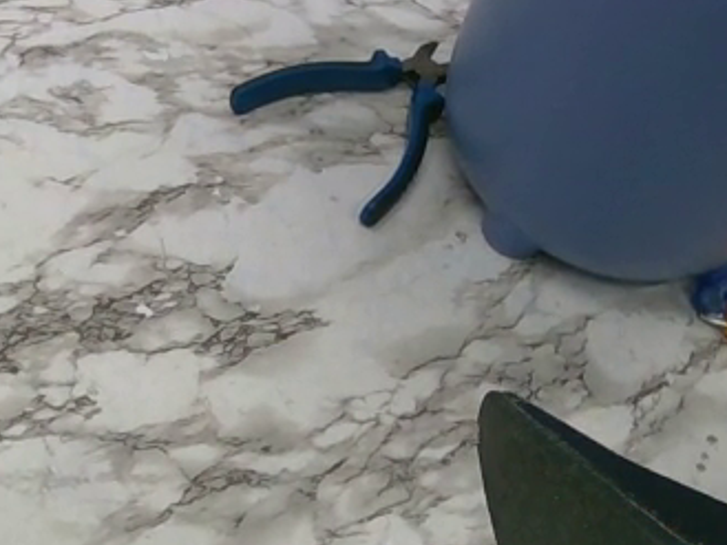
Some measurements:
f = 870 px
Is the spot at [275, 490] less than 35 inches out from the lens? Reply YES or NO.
YES.

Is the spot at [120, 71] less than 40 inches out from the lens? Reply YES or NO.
YES.

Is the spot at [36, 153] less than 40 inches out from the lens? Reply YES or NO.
YES.

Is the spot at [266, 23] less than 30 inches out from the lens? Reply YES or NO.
YES.

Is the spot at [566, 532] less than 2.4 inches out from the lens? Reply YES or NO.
NO.

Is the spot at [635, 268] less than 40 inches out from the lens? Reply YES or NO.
YES.

